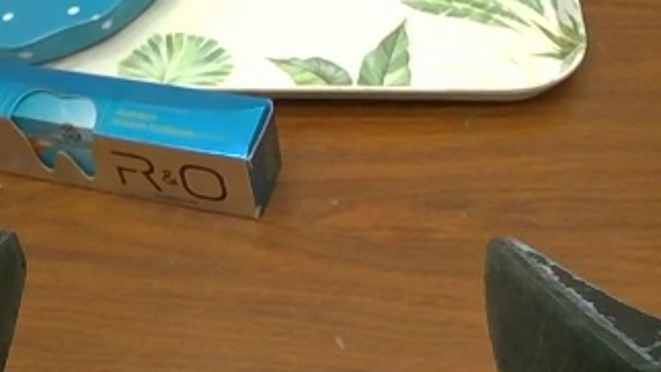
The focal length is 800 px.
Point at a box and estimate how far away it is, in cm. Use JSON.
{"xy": [187, 146], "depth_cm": 38.3}
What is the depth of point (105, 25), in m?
0.492
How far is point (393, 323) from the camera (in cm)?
36.1
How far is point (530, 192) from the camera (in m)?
0.402
